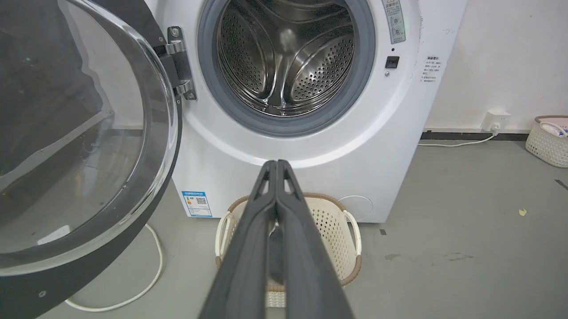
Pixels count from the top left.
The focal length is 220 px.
Who's farther from the camera here, point x=443, y=120 or point x=377, y=52? Answer in a sentence. -> Point x=443, y=120 is further away.
camera to point x=370, y=183 distance pls
(Unit: centimetres) Answer in a sentence. -> Its depth is about 55.4 centimetres.
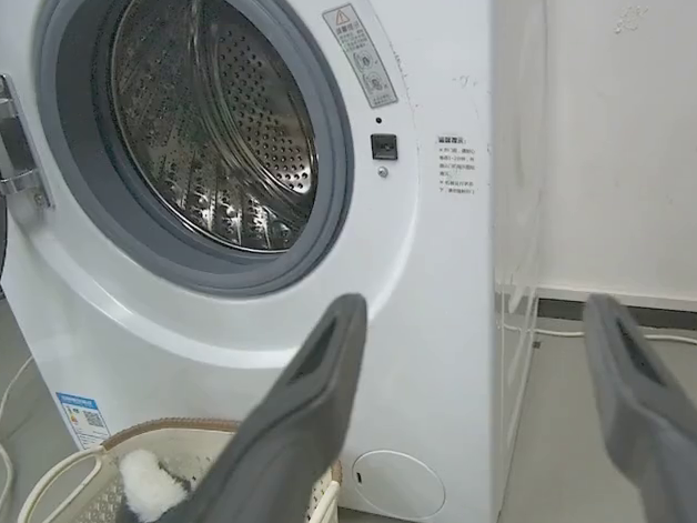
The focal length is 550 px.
Who's farther from the camera here, point x=112, y=163 or point x=466, y=8? Answer in a sentence. -> Point x=112, y=163 is further away.
camera to point x=659, y=241 distance pls
(Unit: centimetres) Answer in a sentence. -> Its depth is about 89.0 centimetres.
